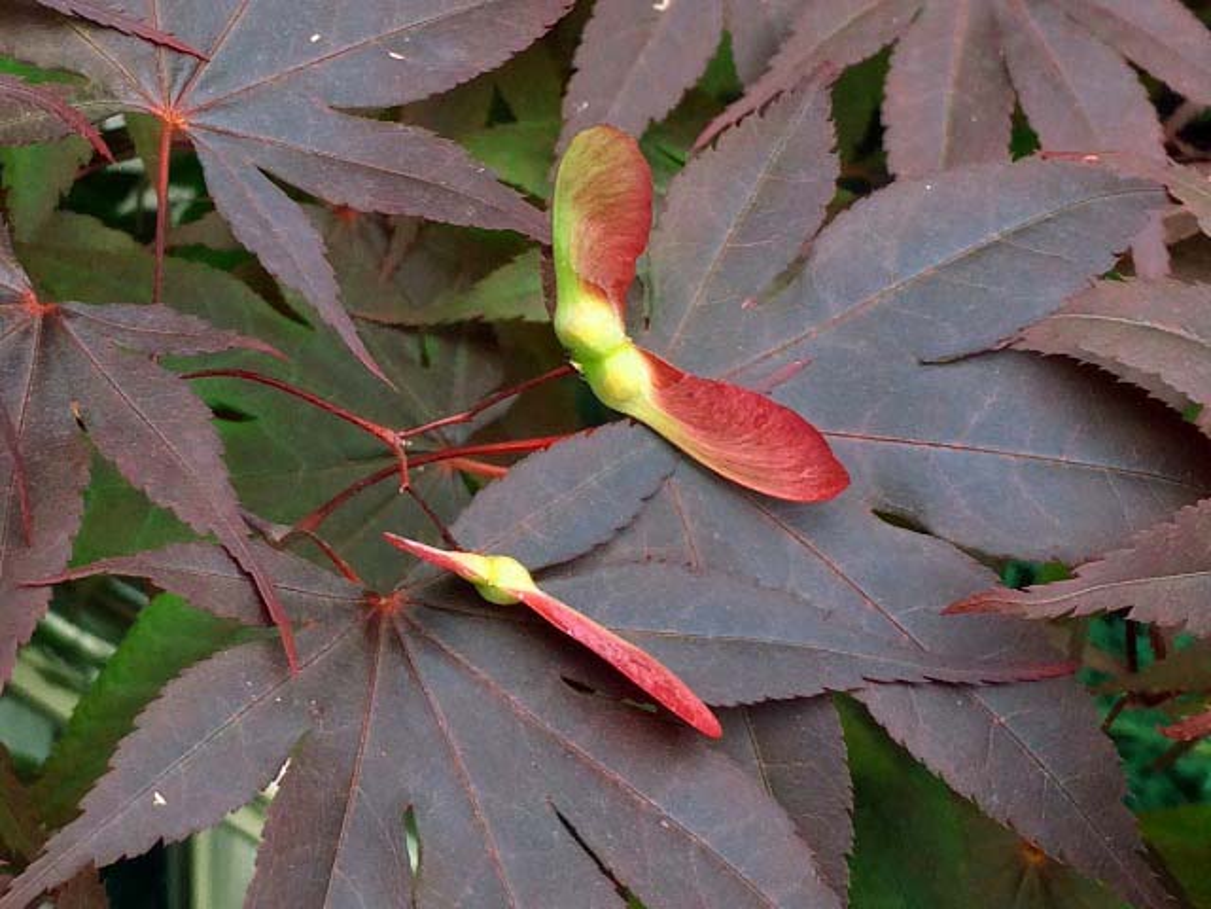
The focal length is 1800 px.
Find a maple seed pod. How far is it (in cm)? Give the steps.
Location: (638, 374)
Opposite edges: (559, 173), (786, 499)
Span in the image = sqrt((786 - 559)**2 + (499 - 173)**2) = 397 px
Physical span ~ 2.7 cm
Distance = focal length * physical span / span in the image = 1800 * 2.7 / 397 = 12.2 cm
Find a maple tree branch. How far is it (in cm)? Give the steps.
Location: (419, 463)
Opposite edges: (296, 523), (564, 436)
Span in the image = sqrt((564 - 296)**2 + (523 - 436)**2) = 282 px
Physical span ~ 2.2 cm
Distance = focal length * physical span / span in the image = 1800 * 2.2 / 282 = 14.0 cm
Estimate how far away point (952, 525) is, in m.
0.128
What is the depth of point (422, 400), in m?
0.163
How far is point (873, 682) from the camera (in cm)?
12.3
